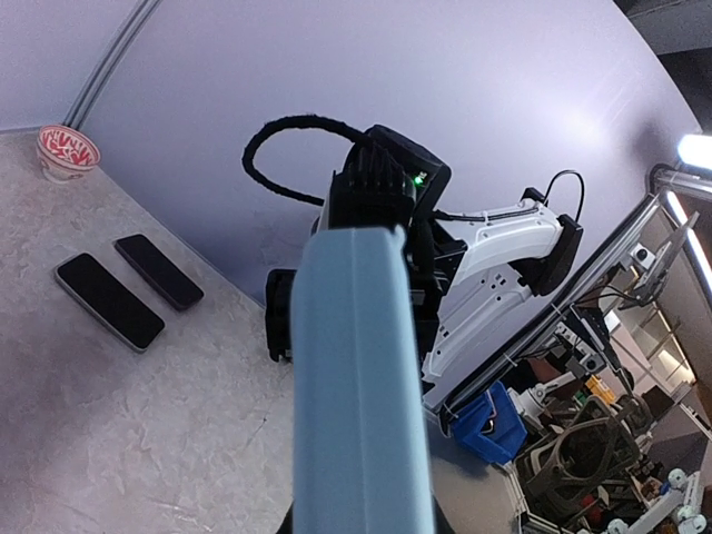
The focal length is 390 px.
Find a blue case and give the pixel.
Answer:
[356,378]

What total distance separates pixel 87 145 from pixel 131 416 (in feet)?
1.484

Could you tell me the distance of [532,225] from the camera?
15.88 inches

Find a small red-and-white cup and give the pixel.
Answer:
(65, 150)

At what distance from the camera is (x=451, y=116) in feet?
2.123

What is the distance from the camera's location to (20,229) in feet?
1.175

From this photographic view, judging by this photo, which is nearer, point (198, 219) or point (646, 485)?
point (198, 219)

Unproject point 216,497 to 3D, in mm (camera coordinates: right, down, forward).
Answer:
(-138, 225, 322)

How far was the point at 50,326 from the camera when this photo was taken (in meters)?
0.317

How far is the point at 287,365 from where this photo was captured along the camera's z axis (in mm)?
600

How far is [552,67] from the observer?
60.9cm

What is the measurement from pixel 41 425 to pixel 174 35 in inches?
26.84

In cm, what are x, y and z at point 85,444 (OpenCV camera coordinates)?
(-23.7, 15.4, 26.1)

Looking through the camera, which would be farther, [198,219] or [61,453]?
[198,219]

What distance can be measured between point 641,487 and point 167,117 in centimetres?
367.5

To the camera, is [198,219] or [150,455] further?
[198,219]

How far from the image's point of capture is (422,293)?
8.98 inches

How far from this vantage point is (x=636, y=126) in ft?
2.080

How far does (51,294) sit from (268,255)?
430 mm
